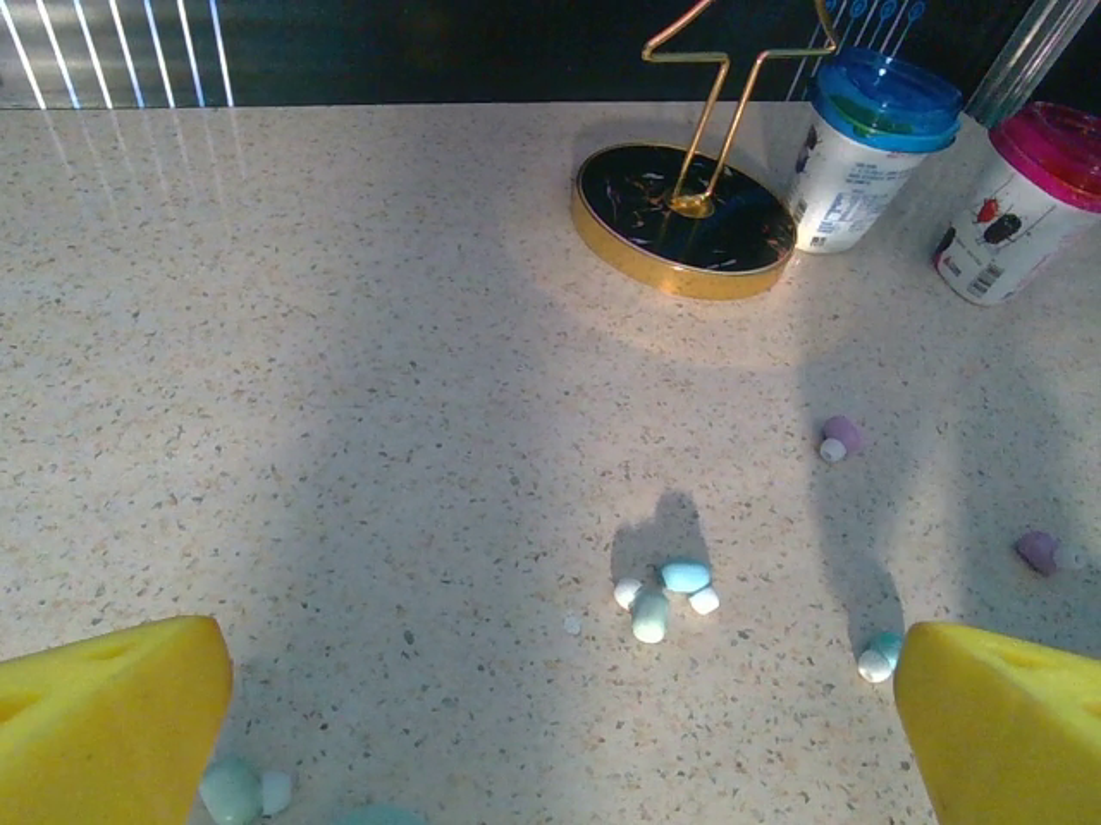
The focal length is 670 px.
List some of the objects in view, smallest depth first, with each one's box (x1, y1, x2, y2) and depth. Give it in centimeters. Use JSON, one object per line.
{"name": "small pastel candy", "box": [200, 756, 263, 825], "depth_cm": 20.0}
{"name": "small pastel candy", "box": [260, 770, 292, 816], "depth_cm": 20.6}
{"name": "small pastel candy", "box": [631, 590, 669, 645], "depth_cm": 26.4}
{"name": "small pastel candy", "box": [614, 578, 643, 610], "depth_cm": 27.2}
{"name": "small pastel candy", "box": [858, 631, 903, 684], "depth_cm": 27.5}
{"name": "small pastel candy", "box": [688, 586, 719, 615], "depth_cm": 27.6}
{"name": "small pastel candy", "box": [661, 559, 710, 595], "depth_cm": 27.6}
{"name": "small pastel candy", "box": [1015, 531, 1060, 576], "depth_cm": 32.6}
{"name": "small pastel candy", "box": [819, 416, 864, 464], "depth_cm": 35.0}
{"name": "gold metal stand", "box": [571, 0, 838, 299], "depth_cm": 43.6}

